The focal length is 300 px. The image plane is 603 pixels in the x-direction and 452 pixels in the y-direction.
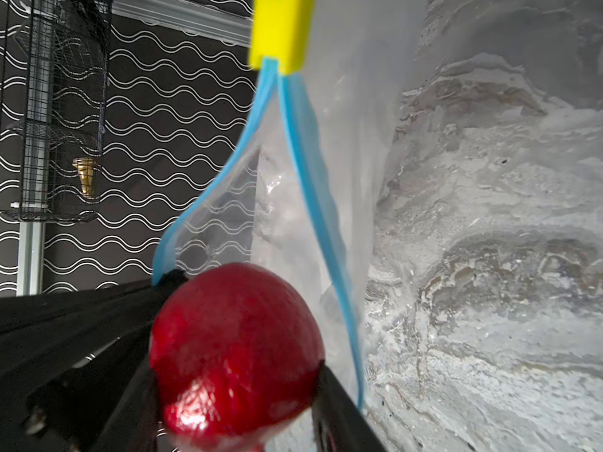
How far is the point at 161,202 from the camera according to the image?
1.781 feet

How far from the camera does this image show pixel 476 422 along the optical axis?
0.745 ft

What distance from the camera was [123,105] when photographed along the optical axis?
49.5 cm

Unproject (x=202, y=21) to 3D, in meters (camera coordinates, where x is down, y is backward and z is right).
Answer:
(-0.376, -0.539, -0.192)

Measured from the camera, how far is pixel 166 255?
11.2cm

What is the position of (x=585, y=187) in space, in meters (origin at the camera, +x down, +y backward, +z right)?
(-0.019, -0.187, 0.142)

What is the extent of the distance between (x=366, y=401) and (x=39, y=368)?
29.2 cm

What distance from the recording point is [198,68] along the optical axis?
561 millimetres

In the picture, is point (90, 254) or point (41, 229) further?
point (90, 254)

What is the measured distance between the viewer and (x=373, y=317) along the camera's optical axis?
30.5 centimetres

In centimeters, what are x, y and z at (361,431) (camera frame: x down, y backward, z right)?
(4.4, -7.5, 1.3)

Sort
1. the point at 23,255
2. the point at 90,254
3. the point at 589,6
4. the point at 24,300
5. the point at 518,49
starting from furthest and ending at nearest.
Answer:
the point at 90,254
the point at 23,255
the point at 518,49
the point at 589,6
the point at 24,300

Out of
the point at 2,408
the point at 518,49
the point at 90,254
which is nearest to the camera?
the point at 2,408

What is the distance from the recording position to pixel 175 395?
75 mm

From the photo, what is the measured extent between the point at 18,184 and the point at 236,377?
54.5 centimetres

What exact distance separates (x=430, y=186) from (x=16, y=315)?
26.9 centimetres

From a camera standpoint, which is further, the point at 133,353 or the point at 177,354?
the point at 133,353

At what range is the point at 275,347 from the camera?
81 millimetres

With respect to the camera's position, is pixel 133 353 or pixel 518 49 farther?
pixel 518 49

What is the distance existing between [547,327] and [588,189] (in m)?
0.072

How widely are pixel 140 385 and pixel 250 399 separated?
0.031 m

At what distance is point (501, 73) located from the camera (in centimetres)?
22.1

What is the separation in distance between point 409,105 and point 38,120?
539 mm
